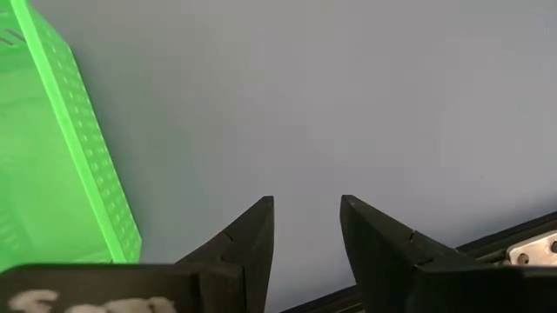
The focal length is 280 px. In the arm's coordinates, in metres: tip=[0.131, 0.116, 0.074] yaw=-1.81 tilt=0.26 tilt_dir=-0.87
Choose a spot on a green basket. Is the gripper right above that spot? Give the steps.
Green basket: pixel (68, 224)
Where the gripper would land: (279, 171)
Error right in the image: about -0.119 m
Error up in the image: about -0.025 m
Image right, in the arm's axes = (cos(yaw), sin(yaw)) = (cos(-1.81), sin(-1.81)) = (-0.237, -0.972)
Image up, in the arm's axes = (-sin(yaw), cos(yaw)) = (0.972, -0.237)
Move = error right * image right + error up * image up = -0.119 * (-0.237, -0.972) + (-0.025) * (0.972, -0.237) = (0.004, 0.122) m
Target = tip + move = (0.131, 0.116) + (0.004, 0.122) = (0.135, 0.238) m
Distance to move = sqrt(0.004^2 + 0.122^2) = 0.122 m
Lined up (within 0.02 m)? 0.122 >= 0.02, so no
